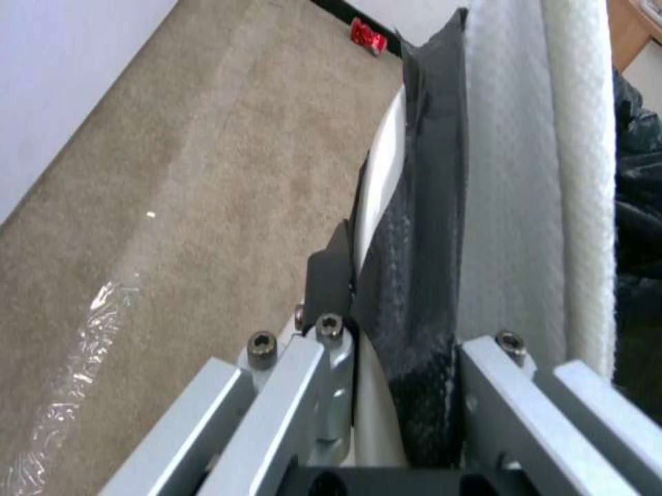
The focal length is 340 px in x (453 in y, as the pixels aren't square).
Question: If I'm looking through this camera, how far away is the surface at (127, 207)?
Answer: About 54.4 cm.

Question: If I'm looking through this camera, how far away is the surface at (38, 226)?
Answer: About 47.7 cm.

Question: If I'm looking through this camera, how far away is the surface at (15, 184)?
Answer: About 45.1 cm.

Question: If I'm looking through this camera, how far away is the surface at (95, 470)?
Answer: About 38.4 cm.

